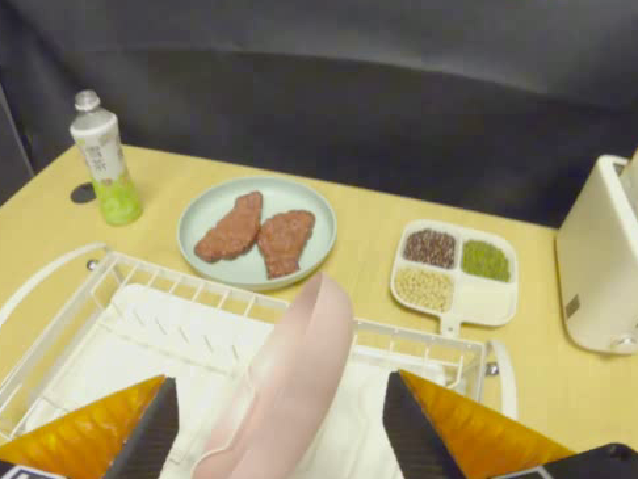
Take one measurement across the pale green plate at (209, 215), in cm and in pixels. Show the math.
Real size: about 21.0 cm
Edges: (177, 233), (338, 233)
Size in the image = 338 - 177 = 161 px
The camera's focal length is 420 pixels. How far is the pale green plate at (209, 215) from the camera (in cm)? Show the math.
Depth = focal length * real size / size in the image = 420 * 21.0 / 161 = 54.8 cm
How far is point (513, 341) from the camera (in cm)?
41.6
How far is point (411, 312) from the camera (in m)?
0.455
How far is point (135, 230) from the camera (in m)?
0.563
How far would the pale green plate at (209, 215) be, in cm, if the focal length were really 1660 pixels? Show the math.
Depth = focal length * real size / size in the image = 1660 * 21.0 / 161 = 216.5 cm
